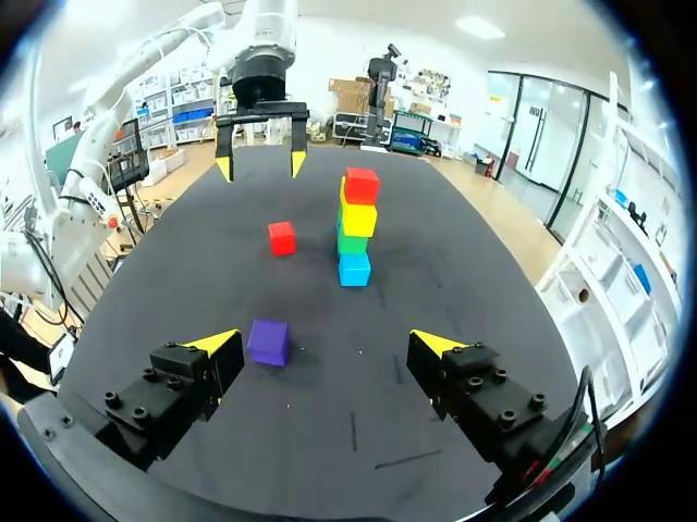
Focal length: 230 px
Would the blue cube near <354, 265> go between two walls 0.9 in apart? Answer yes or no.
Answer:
no
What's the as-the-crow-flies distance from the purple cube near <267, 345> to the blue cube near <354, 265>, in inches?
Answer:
5.0 in
